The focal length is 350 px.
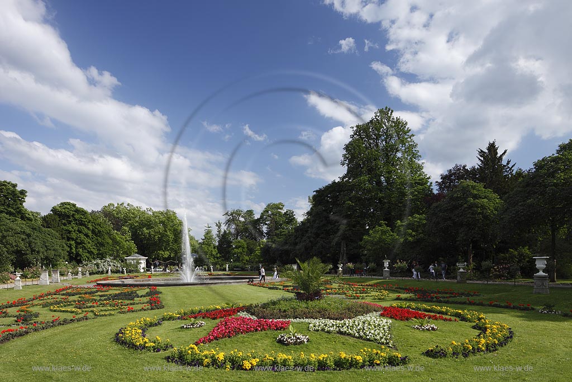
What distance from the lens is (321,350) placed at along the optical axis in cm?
878

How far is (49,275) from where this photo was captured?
1633 inches

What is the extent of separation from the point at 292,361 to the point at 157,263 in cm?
7122

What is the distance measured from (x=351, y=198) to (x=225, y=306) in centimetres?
3203

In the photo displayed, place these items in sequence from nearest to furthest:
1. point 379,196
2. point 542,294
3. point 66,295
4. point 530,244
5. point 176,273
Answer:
point 542,294 → point 66,295 → point 530,244 → point 379,196 → point 176,273

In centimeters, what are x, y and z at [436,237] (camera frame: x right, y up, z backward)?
(1409, -434, -3291)

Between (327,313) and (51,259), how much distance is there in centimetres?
4492

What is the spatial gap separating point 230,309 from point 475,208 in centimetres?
2417

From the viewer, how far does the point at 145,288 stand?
85.1ft

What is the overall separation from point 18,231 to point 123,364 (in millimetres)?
41001

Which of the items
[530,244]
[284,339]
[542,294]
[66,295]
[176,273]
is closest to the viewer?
[284,339]

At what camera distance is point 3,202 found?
4922 cm

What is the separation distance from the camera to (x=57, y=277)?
1316 inches

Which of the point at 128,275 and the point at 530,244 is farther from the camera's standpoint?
the point at 128,275

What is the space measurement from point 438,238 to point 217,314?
25.8 metres

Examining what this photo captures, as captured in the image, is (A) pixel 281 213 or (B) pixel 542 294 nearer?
(B) pixel 542 294

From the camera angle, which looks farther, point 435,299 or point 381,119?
point 381,119

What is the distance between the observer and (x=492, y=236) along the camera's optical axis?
98.9 ft

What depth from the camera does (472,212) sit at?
1168 inches

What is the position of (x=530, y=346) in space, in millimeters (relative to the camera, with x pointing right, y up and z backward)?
(6355, -4038, -9141)

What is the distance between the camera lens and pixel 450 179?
54062 mm

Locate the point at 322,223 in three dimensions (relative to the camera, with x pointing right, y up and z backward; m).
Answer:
(5.18, -4.59, -49.81)

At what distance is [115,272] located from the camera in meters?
56.1
